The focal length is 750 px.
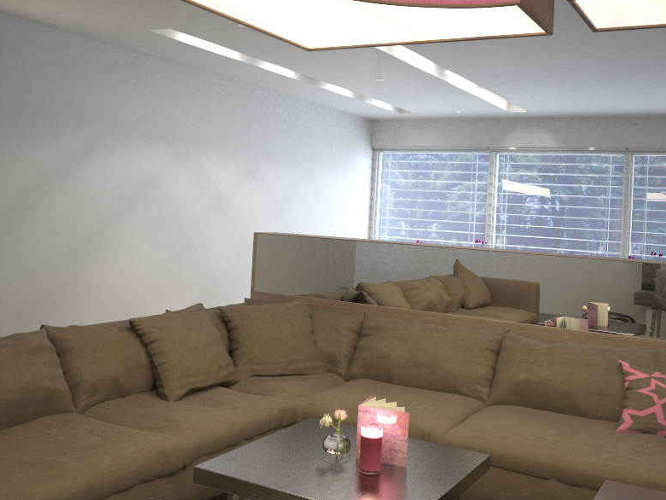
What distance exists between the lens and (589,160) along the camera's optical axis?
968cm

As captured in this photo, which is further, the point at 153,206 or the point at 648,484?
the point at 153,206

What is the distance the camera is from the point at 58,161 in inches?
241

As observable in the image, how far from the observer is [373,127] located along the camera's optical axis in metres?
11.0

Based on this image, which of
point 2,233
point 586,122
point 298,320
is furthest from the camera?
point 586,122

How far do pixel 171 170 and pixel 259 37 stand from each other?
1957 mm

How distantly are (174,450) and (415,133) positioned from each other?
8.68 meters

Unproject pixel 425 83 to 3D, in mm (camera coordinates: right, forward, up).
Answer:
(945, 7625, 1709)

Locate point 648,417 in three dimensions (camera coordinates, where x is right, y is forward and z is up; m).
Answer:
(1.15, 2.81, -0.60)

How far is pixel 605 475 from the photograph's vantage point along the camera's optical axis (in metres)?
2.51

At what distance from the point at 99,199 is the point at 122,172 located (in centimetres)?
35

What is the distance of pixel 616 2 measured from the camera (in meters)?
2.48

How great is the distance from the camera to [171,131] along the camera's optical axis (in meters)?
7.26

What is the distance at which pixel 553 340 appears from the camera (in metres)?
3.42

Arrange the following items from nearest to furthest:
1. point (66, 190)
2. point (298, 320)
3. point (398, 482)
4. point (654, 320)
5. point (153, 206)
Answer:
point (398, 482)
point (654, 320)
point (298, 320)
point (66, 190)
point (153, 206)

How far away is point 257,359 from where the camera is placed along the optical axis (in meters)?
3.41

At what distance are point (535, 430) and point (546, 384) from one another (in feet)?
0.99

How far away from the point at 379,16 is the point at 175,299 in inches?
205

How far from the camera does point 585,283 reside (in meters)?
3.34

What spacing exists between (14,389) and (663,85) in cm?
654

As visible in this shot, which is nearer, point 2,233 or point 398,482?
point 398,482

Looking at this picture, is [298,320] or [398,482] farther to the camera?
[298,320]

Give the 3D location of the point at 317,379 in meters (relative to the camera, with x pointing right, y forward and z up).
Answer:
(-0.07, 3.44, -0.58)
